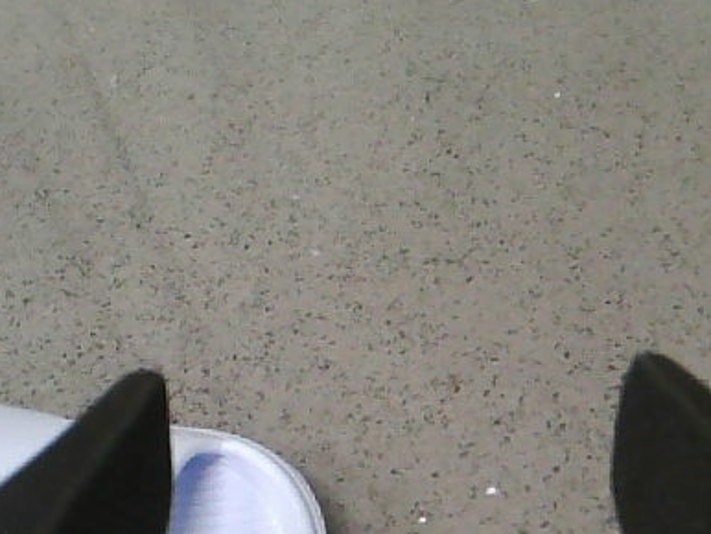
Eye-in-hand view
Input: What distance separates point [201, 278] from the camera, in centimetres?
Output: approximately 39.8 cm
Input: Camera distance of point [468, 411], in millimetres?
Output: approximately 326 mm
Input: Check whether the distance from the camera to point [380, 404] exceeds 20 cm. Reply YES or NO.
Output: YES
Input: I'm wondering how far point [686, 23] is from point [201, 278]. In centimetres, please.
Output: approximately 28.7 cm
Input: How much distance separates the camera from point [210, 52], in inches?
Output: approximately 21.0 in
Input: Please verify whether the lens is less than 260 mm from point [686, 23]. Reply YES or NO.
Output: NO
